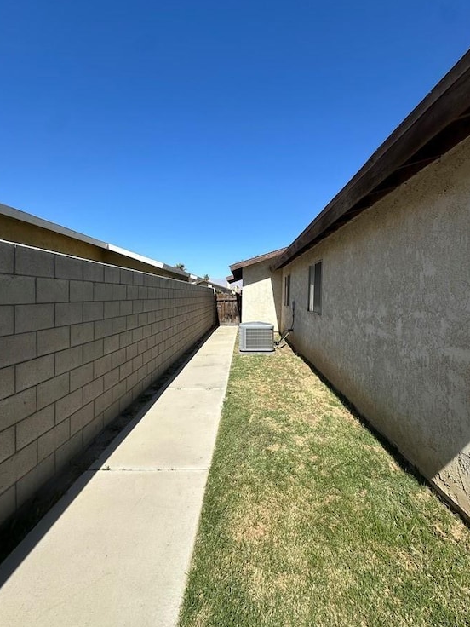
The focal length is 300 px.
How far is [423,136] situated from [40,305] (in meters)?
3.20

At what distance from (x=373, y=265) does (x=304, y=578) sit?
3203mm

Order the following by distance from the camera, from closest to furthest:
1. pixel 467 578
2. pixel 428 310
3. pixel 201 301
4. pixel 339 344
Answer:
pixel 467 578
pixel 428 310
pixel 339 344
pixel 201 301

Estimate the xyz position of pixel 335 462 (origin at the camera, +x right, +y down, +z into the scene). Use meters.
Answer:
(1.01, 1.47, 2.99)

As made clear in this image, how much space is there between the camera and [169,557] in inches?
75.7

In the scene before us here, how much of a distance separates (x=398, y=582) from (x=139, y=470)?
2185 mm

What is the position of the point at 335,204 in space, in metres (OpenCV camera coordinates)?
(1.39, -1.51, 4.03)

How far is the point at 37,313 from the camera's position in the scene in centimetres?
245

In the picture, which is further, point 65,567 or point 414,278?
point 414,278

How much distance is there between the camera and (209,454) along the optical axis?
3185 mm

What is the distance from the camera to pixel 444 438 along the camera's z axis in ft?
7.72

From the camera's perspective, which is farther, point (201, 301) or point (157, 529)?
point (201, 301)

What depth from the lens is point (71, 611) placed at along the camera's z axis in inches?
63.1

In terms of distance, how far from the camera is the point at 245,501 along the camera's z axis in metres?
2.42

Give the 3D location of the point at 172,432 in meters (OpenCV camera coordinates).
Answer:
(-0.76, 1.44, 3.71)

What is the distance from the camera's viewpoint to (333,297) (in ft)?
17.8

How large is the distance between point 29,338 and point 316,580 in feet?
8.27

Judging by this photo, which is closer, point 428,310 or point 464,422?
point 464,422

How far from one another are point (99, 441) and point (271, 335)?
6.07 meters

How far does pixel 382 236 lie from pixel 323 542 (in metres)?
3.05

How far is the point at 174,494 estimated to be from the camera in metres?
2.55

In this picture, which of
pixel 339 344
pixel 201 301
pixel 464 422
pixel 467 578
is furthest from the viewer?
pixel 201 301

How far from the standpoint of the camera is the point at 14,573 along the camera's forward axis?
182 cm
